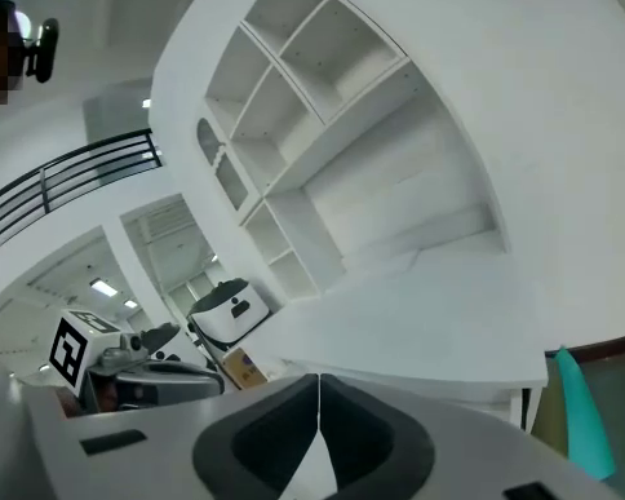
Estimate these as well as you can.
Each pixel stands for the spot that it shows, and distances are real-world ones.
Question: The spot at pixel <368, 265> from the spot at pixel <359, 275>, distance?
Answer: The spot at pixel <359, 275> lies at a distance from the spot at pixel <368, 265> of about 0.090 m.

Question: Which is nearer to us in this shot, the spot at pixel <286, 296> or the spot at pixel <368, 407>?
Answer: Looking at the spot at pixel <286, 296> and the spot at pixel <368, 407>, the camera sits closer to the spot at pixel <368, 407>.

Question: Give me the depth of the spot at pixel <162, 252>.
Answer: The distance between the camera and the spot at pixel <162, 252> comes out to 3.345 m.

Question: What distance is the spot at pixel <359, 275> from the camera at?
Answer: The camera is separated from the spot at pixel <359, 275> by 0.828 m.

